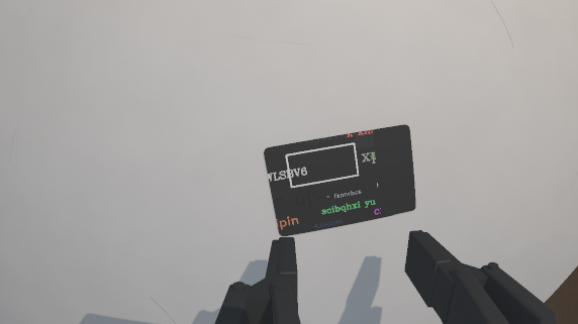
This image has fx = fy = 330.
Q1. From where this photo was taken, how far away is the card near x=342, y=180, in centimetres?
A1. 19.0

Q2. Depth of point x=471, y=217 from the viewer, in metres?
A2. 0.201

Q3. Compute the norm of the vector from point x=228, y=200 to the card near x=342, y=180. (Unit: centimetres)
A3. 6.6

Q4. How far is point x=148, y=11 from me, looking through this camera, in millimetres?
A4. 167

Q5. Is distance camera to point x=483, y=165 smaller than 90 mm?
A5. no

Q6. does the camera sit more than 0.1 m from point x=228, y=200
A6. yes

